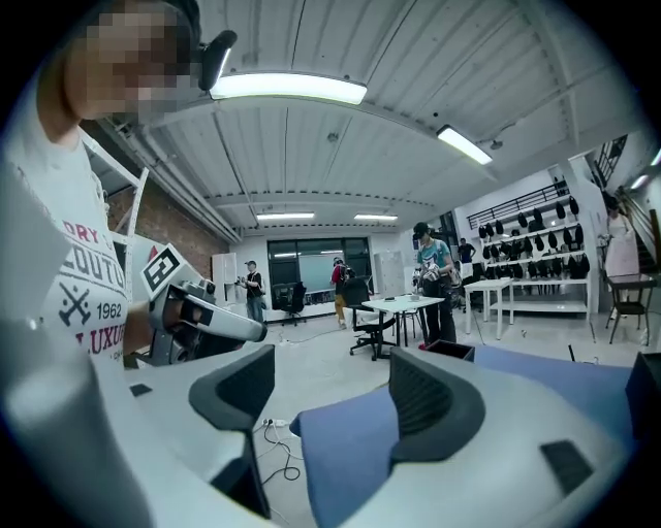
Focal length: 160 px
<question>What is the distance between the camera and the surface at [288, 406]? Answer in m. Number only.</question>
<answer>1.062</answer>
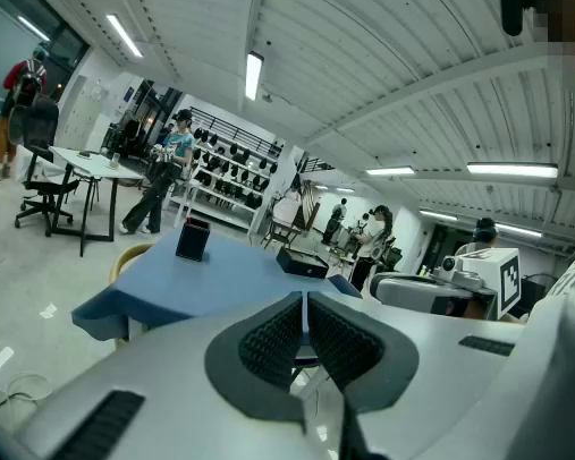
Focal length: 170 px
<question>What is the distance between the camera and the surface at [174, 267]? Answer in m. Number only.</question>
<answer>0.463</answer>
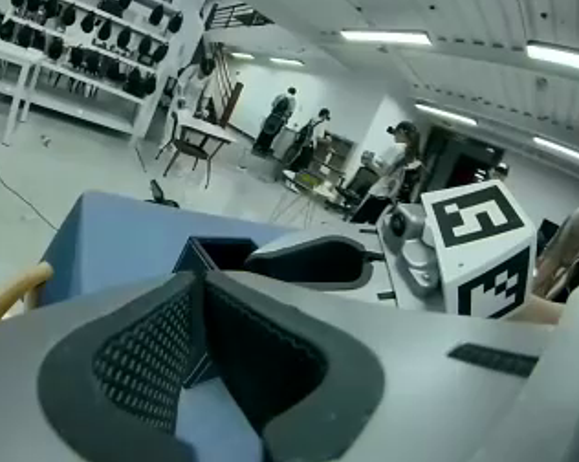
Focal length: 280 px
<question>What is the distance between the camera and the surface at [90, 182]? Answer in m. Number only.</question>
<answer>1.738</answer>
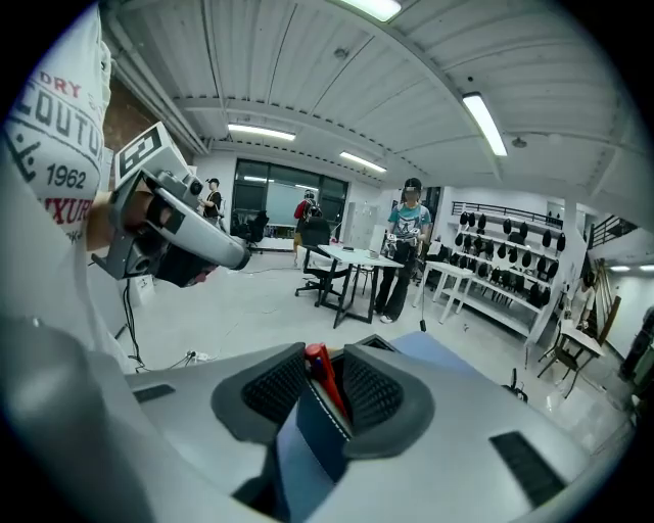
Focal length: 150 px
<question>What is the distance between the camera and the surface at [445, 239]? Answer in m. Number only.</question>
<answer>4.229</answer>
